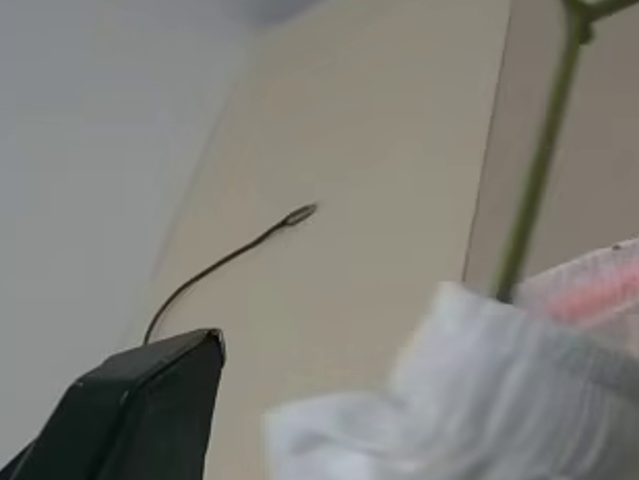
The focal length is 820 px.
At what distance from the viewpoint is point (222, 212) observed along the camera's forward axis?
795 millimetres

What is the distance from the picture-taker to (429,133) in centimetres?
62.3

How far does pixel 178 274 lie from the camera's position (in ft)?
2.57

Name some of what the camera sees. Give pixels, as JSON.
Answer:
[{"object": "waistband", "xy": [580, 398]}]

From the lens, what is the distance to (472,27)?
2.222 ft
